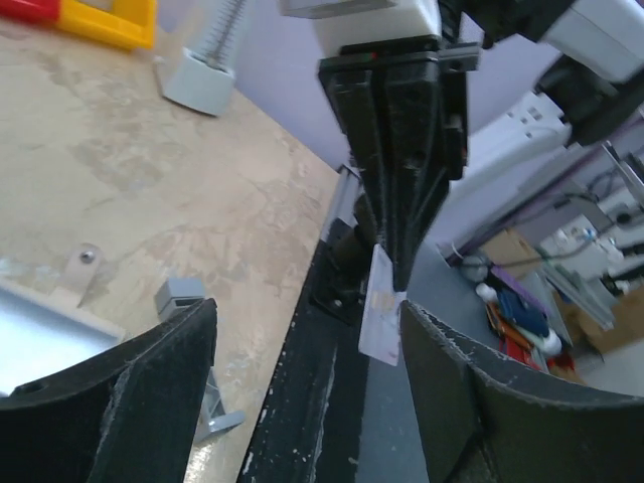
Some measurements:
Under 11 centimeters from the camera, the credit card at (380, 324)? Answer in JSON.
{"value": false}
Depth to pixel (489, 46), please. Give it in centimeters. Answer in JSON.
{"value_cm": 27.3}
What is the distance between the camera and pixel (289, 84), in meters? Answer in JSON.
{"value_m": 0.717}
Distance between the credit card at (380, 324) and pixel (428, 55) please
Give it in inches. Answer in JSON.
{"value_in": 5.4}
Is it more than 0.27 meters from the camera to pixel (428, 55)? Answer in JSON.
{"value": false}
